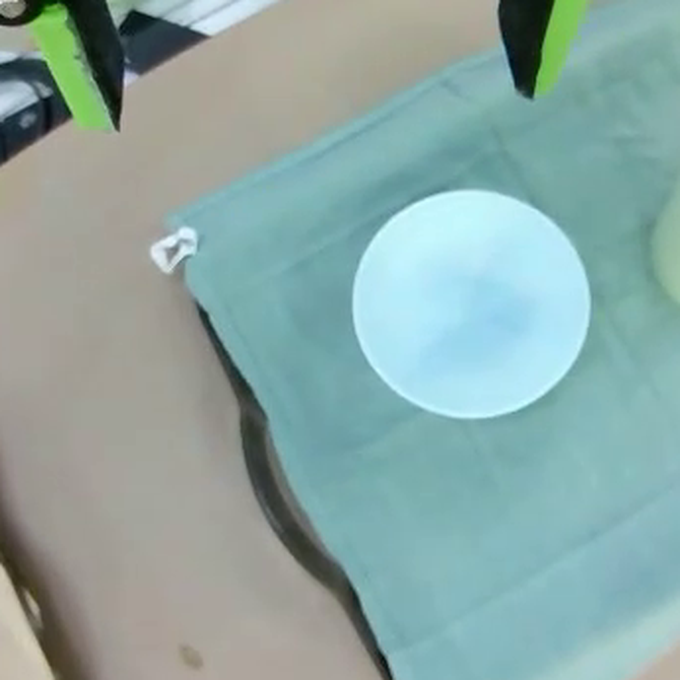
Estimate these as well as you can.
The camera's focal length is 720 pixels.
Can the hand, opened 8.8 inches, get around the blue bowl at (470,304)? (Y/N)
Y
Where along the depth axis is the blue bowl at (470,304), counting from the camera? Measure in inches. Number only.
13.4
